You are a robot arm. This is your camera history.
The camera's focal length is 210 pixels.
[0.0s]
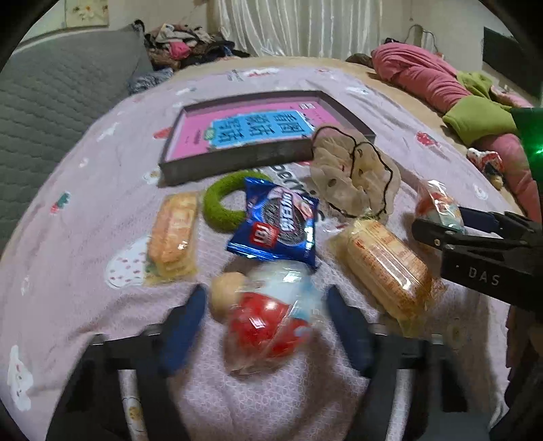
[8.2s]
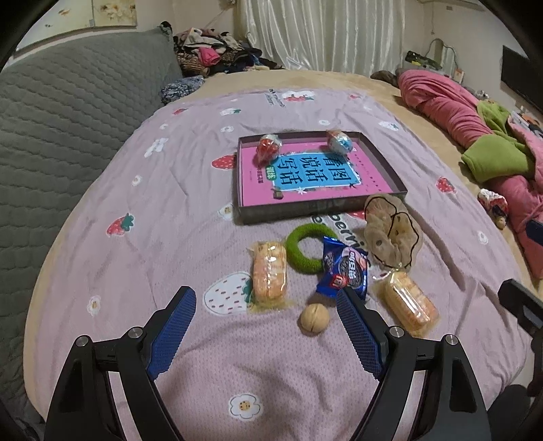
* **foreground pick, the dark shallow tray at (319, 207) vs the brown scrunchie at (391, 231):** brown scrunchie
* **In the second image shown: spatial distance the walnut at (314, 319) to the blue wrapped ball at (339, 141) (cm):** 35
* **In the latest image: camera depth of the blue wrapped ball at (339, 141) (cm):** 39
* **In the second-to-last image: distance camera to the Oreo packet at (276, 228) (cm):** 16
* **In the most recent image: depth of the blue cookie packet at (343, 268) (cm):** 23
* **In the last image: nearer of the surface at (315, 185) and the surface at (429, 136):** surface at (315, 185)
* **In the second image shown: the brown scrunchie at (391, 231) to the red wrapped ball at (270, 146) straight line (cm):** 27
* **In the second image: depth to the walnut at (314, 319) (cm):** 21
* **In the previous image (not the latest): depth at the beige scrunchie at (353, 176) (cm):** 19
